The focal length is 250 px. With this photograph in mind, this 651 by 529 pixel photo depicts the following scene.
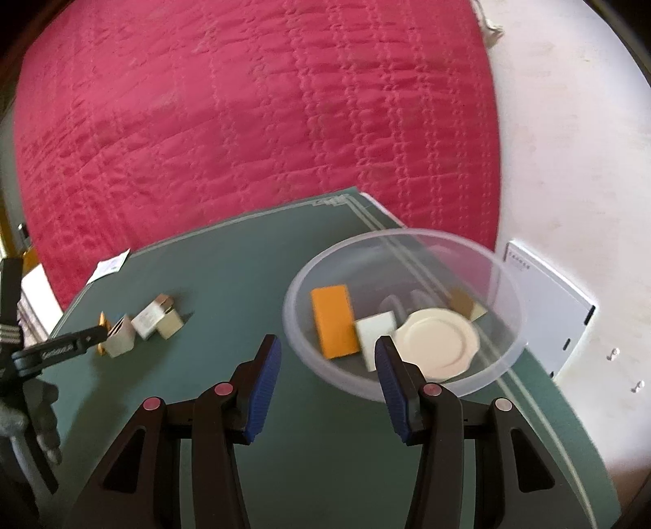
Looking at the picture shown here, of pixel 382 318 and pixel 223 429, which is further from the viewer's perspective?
pixel 382 318

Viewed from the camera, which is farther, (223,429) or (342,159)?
(342,159)

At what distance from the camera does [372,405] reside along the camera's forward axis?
0.161 metres

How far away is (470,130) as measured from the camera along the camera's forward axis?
0.542 m

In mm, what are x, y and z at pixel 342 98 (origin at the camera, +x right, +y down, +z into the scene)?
(37, -412, 479)

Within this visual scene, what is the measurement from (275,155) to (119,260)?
0.501m

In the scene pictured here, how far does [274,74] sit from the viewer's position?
42.7 centimetres

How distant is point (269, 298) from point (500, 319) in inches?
9.85

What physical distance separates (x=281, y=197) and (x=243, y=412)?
57.1 cm

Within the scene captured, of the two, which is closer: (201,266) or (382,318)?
(382,318)

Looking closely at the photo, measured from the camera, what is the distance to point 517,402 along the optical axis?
0.130 metres

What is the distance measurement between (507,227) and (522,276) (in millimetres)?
176

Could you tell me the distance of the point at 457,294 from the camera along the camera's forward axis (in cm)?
21.2

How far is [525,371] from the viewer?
147 mm

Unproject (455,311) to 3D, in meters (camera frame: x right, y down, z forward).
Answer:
(0.123, 0.034, 0.216)

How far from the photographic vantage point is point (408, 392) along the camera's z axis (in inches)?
2.90

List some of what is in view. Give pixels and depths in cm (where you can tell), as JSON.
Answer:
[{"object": "white box", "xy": [549, 309]}, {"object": "orange block", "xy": [332, 322], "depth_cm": 20.3}, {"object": "clear plastic bowl", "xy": [407, 238]}, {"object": "white tile", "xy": [376, 326], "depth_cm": 19.2}, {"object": "cream plate", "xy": [440, 342], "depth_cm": 17.2}]

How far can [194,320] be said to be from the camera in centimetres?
27.5
